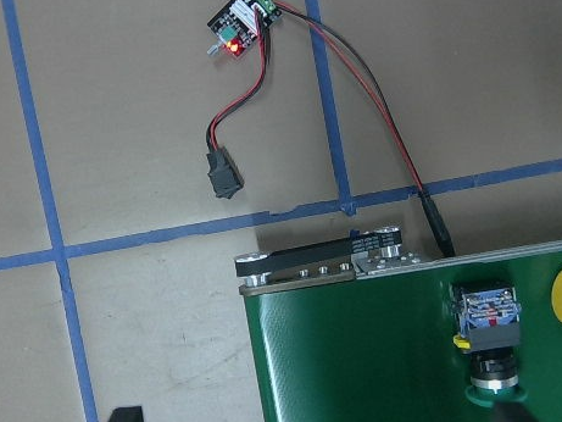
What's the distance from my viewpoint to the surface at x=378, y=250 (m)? About 0.414 metres.
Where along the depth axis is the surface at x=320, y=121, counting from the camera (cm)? Its depth is about 45.3 centimetres.
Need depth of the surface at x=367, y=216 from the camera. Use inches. I'd estimate 18.0 inches.
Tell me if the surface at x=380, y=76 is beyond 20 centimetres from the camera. Yes.
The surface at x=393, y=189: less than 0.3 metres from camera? No.
